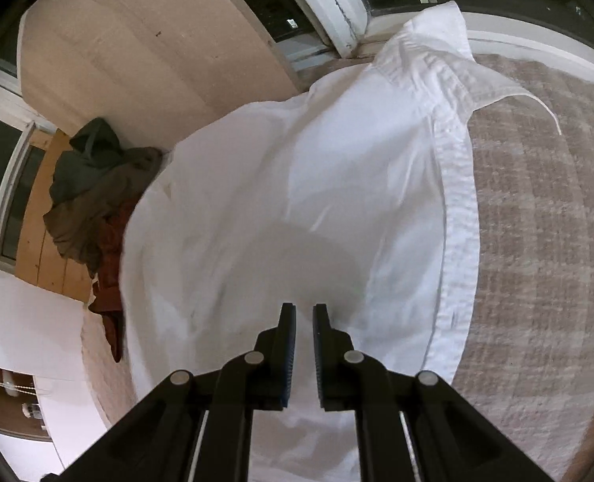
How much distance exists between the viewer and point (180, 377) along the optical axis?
65 mm

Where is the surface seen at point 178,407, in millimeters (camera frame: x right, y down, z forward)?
(-35, 48, 52)

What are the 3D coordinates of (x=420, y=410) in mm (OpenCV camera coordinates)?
(36, 49, 52)

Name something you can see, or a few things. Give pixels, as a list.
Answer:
- white button shirt (303, 173)
- checked tablecloth (541, 228)

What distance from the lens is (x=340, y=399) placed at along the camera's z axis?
0.063 meters

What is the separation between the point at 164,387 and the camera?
0.059 meters

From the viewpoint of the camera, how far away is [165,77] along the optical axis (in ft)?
0.976

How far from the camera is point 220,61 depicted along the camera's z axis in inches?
10.61

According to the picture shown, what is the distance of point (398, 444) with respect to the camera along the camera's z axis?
0.039 metres

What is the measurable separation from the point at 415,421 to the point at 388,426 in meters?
0.014

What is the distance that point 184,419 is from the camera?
5.0 centimetres

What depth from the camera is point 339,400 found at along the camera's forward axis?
0.207ft
